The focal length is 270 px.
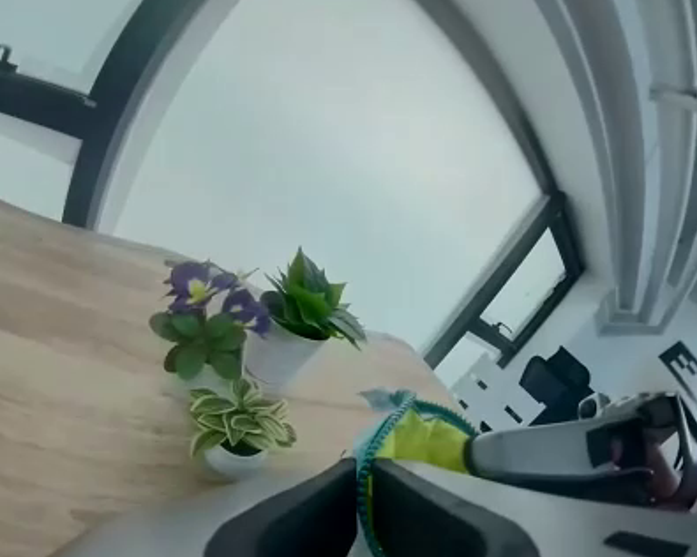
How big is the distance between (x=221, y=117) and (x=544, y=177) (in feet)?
4.61

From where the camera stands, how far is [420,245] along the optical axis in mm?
1165

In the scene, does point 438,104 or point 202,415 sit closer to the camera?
point 202,415

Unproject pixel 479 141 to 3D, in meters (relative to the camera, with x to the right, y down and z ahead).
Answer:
(0.532, -0.591, 1.024)

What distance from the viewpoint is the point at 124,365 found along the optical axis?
0.740ft

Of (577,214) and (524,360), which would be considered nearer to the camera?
(577,214)

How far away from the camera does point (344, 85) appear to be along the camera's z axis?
76.7 cm

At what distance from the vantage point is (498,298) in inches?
60.52

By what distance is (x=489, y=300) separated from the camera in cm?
138.5

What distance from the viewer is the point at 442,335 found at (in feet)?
4.72

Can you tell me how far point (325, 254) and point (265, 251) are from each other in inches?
8.73

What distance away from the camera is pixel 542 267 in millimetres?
1573

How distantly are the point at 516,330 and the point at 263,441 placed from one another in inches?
86.29

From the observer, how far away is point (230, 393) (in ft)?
0.67

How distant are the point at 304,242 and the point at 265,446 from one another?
825mm

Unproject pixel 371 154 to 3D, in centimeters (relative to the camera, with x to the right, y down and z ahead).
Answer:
(7.6, -43.0, 90.3)

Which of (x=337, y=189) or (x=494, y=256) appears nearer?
(x=337, y=189)

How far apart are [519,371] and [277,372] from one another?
84.98 inches

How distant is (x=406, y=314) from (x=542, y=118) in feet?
3.54

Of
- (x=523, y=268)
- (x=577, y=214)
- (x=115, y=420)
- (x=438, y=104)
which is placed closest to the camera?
(x=115, y=420)

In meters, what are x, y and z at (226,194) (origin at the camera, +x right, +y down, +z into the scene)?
(-0.369, -0.265, 0.786)

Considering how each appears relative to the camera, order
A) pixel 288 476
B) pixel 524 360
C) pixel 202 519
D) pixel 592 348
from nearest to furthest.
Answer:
pixel 202 519, pixel 288 476, pixel 524 360, pixel 592 348

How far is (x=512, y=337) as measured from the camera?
6.094 feet
